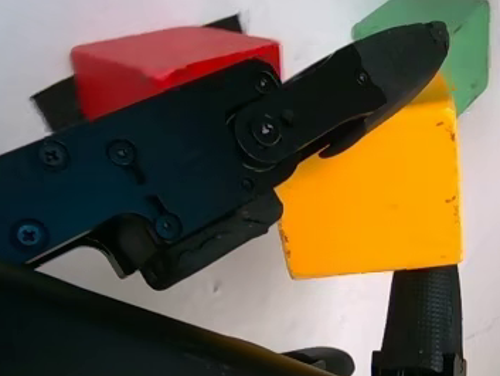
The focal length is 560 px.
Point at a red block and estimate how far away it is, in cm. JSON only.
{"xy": [167, 58], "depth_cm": 14.8}
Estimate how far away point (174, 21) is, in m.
0.191
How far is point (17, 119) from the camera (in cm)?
16.1
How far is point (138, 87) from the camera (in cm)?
14.4
